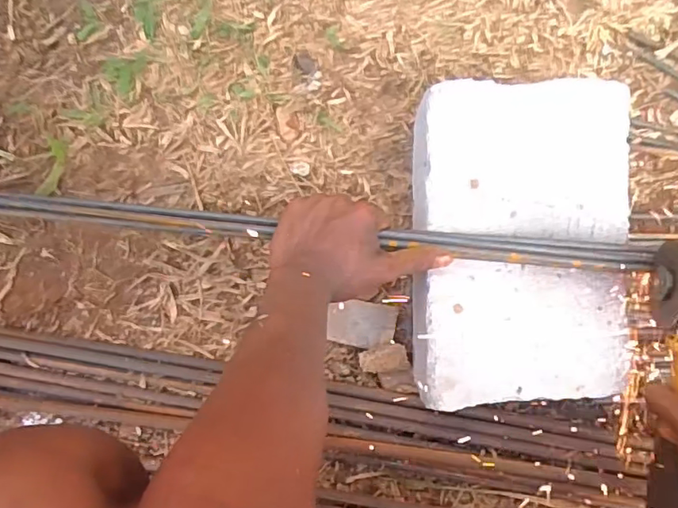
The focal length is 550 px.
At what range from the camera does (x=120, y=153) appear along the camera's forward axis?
25.10 inches

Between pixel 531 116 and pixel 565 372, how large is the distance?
0.26m

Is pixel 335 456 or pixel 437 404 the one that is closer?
pixel 437 404

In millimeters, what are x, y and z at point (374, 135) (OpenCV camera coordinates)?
(41, -134, 661)

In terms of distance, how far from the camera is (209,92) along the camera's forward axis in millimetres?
657

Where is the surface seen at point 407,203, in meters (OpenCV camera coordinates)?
(0.078, -0.055, 0.647)

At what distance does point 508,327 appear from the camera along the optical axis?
53.0cm

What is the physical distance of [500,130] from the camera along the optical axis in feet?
1.86

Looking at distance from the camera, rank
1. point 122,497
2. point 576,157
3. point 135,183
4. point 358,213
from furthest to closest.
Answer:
point 135,183, point 576,157, point 358,213, point 122,497

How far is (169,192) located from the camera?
63.1cm

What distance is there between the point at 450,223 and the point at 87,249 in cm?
39.7

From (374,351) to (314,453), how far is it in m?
0.30

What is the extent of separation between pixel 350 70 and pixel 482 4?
0.17 metres

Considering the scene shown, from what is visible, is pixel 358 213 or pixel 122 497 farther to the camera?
pixel 358 213

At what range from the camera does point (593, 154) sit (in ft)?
1.85

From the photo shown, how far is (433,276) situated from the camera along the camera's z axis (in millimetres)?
528

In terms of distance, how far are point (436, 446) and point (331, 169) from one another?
0.33 meters

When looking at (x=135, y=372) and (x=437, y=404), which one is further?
(x=135, y=372)

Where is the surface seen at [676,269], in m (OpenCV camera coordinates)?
(0.285, 0.015, 0.472)

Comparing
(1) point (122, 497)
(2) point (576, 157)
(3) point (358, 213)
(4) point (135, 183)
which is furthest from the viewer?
(4) point (135, 183)

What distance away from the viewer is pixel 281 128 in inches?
25.85

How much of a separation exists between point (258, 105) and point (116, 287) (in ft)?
0.87

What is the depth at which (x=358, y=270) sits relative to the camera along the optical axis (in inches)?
19.54
